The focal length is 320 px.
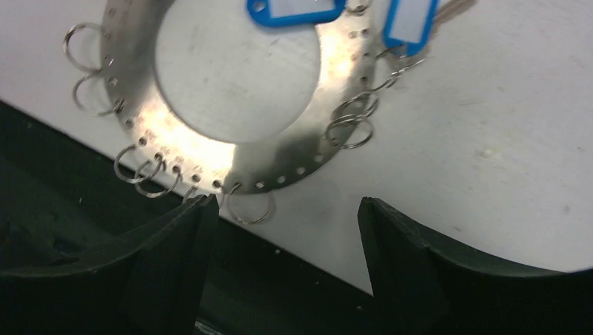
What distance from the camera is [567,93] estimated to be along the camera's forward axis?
16.1cm

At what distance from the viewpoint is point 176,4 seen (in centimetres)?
16.0

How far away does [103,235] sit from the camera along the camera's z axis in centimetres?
18.1

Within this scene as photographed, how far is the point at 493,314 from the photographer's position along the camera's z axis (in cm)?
5.6

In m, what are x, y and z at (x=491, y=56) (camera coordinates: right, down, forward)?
(0.098, -0.056, 0.160)

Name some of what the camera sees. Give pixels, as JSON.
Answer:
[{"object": "keyring", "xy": [134, 126]}]

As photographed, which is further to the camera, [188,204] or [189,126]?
[189,126]

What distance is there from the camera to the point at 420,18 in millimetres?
156

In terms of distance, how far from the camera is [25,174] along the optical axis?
0.177 meters

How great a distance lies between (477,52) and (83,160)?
0.216m

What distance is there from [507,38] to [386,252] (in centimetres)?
12.8

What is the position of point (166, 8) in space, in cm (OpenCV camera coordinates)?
(-6.6, -8.1, 16.0)

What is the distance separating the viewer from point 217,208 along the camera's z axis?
16.7 centimetres

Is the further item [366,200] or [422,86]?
[422,86]

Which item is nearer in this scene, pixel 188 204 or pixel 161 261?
pixel 161 261

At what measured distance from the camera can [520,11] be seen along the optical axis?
156 mm

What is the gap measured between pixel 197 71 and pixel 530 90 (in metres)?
0.171

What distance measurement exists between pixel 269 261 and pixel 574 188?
16.8 centimetres
